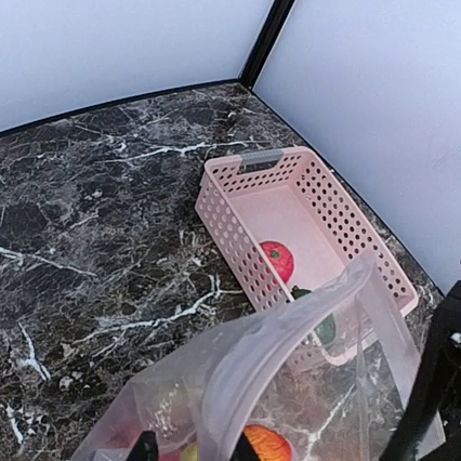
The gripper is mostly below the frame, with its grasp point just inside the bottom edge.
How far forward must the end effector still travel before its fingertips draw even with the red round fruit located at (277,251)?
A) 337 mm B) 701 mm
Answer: A
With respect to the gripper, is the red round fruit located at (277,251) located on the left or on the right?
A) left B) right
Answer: B
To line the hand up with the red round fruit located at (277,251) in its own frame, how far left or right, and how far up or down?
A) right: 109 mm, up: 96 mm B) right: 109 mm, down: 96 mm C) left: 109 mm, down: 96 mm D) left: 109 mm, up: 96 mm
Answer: B
